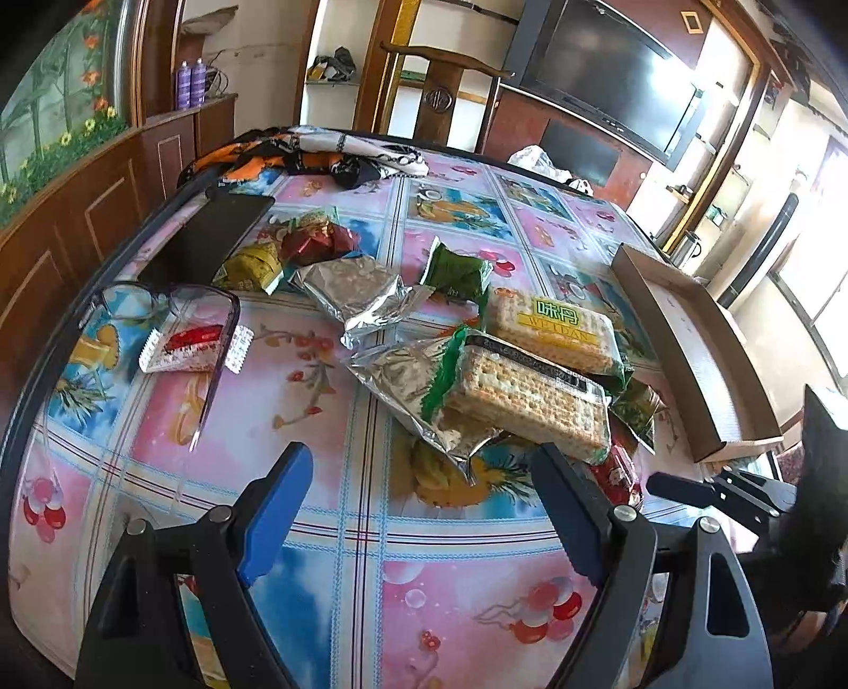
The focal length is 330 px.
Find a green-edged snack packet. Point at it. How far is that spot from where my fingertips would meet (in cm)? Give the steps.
Where the fingertips would meet: pixel (421, 441), depth ≈ 13.1 cm
Green-edged snack packet: pixel (455, 276), depth ≈ 24.6 cm
Forward = object depth - fingertip depth = 24.6 - 13.1 = 11.5 cm
Right of the fingertips ≈ 2.5 cm
Down from the fingertips ≈ -9.7 cm
Distance = sqrt(forward^2 + right^2 + down^2) = sqrt(11.5^2 + 2.5^2 + (-9.7)^2) = 15.3 cm
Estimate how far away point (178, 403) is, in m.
0.15
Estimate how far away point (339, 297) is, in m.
0.20
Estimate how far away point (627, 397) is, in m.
0.22
